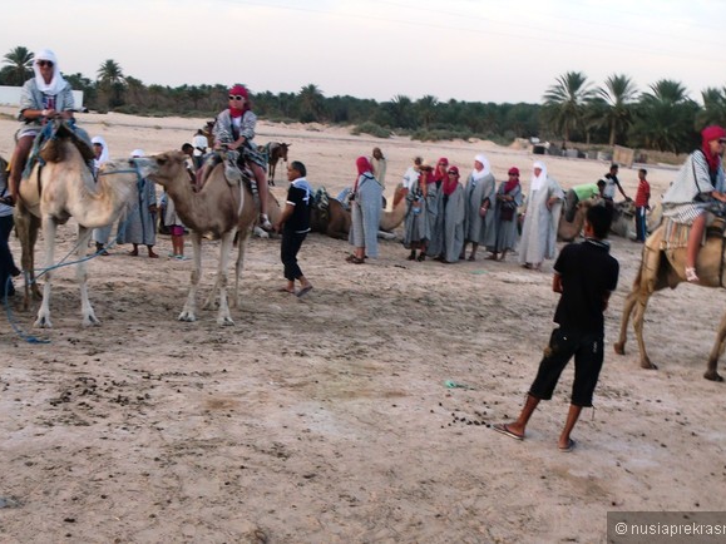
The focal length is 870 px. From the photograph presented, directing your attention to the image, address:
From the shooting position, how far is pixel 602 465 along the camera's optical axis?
6665 millimetres

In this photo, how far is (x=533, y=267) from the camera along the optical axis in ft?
55.3

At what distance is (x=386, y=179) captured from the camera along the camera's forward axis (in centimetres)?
3215

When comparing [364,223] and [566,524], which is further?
[364,223]

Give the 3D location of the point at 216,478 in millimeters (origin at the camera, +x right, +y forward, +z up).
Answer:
(-963, 5639, -1356)

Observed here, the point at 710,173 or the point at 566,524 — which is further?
the point at 710,173

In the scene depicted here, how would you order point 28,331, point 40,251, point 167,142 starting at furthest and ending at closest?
point 167,142
point 40,251
point 28,331

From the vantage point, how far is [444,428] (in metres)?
7.09

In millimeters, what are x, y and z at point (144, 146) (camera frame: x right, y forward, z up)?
(-9490, 37129, 5492)

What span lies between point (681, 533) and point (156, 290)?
769cm

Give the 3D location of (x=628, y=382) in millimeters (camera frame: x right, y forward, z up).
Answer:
(2711, 9135, -1137)

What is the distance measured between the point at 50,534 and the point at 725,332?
744cm

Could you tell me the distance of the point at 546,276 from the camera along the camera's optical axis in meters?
16.3

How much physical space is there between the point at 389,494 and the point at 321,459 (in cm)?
64

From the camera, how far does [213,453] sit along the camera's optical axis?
6.03m

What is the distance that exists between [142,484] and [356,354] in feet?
13.2

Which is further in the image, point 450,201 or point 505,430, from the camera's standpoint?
point 450,201

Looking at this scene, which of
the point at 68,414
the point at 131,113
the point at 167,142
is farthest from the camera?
the point at 131,113

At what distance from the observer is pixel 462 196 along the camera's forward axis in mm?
16741

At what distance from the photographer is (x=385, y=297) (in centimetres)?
1254

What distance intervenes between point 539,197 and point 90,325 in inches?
393

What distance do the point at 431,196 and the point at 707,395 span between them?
8421 mm

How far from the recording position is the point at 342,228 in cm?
1807
